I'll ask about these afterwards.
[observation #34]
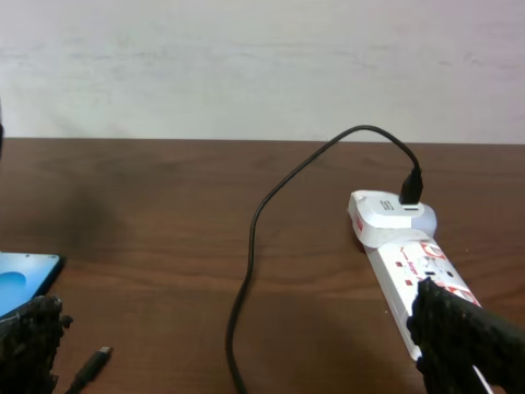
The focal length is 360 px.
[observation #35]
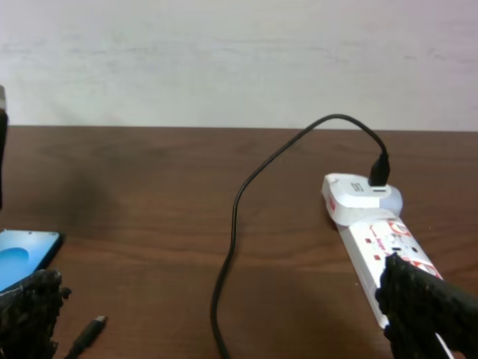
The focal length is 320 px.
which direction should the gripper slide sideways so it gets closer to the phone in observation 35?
left

